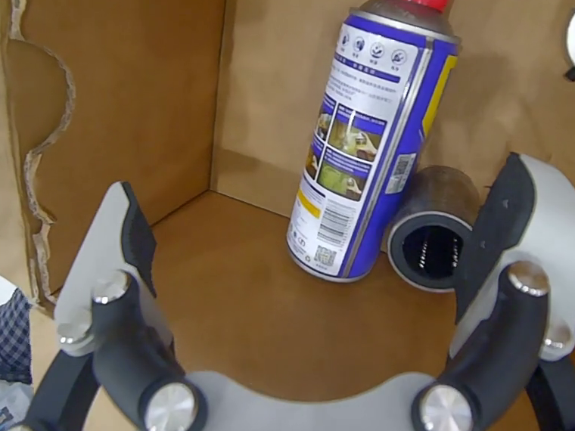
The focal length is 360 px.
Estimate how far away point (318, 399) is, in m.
0.168
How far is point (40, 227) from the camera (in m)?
0.173
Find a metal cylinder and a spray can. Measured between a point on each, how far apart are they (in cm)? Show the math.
Metal cylinder: pixel (429, 231), depth ≈ 20.7 cm
Spray can: pixel (395, 54), depth ≈ 16.9 cm
Offset in the image plane ≈ 9.5 cm
Depth offset = 20.7 − 16.9 = 3.8 cm
Straight-line distance = √(offset in the image plane² + depth offset²) = √(9.5² + 3.8²) = 10.2 cm
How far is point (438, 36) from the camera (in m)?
0.169
